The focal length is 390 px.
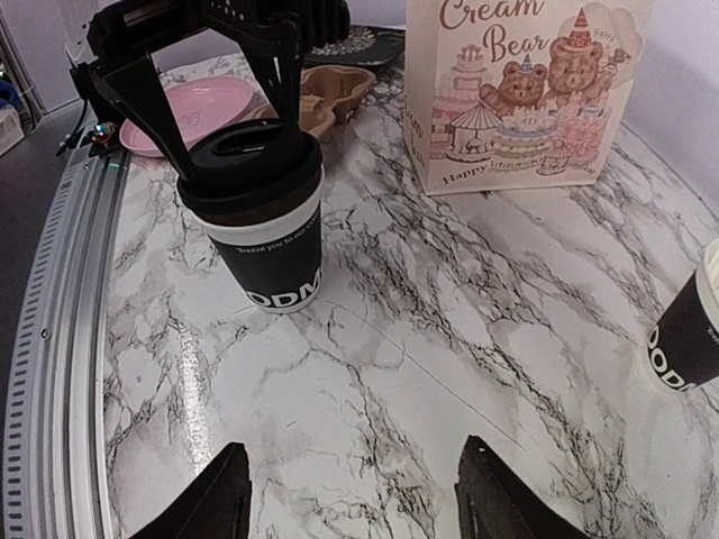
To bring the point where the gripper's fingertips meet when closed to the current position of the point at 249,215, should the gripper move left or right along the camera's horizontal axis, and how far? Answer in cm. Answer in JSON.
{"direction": "left", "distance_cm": 5.4}

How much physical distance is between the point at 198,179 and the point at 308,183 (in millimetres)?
59

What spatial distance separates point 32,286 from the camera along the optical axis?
1.092 ft

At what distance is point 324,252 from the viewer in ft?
1.101

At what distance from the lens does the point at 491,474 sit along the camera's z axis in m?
0.073

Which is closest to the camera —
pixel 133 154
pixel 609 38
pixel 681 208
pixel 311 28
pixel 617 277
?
pixel 311 28

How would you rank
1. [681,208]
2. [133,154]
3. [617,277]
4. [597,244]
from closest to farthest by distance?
[617,277] → [597,244] → [681,208] → [133,154]

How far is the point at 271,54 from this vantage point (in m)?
0.102

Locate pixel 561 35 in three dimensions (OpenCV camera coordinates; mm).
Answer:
(169, -185, 240)

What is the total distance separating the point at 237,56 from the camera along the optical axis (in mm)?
652

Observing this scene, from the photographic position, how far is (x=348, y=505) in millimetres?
211

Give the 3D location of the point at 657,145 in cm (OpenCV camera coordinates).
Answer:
(46.6, -18.4, 43.8)

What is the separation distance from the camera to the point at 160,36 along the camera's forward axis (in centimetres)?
13.9

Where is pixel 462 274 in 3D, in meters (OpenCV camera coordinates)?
(0.094, 0.006, 0.315)

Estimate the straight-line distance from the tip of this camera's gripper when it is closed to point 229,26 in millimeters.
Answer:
141

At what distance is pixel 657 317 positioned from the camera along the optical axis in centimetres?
27.3

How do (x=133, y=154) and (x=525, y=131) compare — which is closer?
(x=525, y=131)

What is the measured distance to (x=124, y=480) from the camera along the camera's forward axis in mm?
217

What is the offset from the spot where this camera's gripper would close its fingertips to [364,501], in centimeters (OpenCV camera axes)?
(0.8, 9.5, 11.8)

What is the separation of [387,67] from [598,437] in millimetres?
573

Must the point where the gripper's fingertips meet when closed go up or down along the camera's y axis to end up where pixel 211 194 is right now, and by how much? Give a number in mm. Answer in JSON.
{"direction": "up", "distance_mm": 89}

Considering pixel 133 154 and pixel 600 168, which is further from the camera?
pixel 133 154

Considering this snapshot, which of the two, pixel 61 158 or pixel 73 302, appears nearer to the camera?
pixel 73 302

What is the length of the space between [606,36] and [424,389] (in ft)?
1.069

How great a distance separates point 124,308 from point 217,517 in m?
0.298

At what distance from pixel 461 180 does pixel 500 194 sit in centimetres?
4.9

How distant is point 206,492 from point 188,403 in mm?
215
